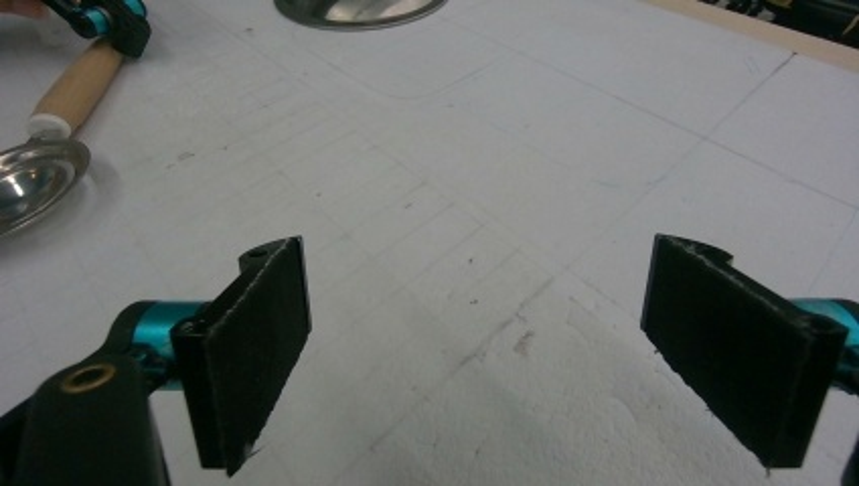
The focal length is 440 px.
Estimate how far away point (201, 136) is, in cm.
24.5
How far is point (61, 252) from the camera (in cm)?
19.3
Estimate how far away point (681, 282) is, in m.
0.091
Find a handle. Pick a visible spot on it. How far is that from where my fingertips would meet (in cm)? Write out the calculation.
Where the fingertips would meet: pixel (463, 268), depth ~ 11.2 cm
Handle: pixel (69, 100), depth ~ 24.5 cm
Ahead = object depth - fingertip depth = 24.5 - 11.2 = 13.3 cm
Right of the fingertips ~ -21.0 cm
Down from the fingertips ~ -8.6 cm
Total distance = sqrt(ahead**2 + right**2 + down**2) = sqrt(13.3**2 + (-21.0)**2 + (-8.6)**2) = 26.3 cm
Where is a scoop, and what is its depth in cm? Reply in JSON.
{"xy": [43, 167], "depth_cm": 21.9}
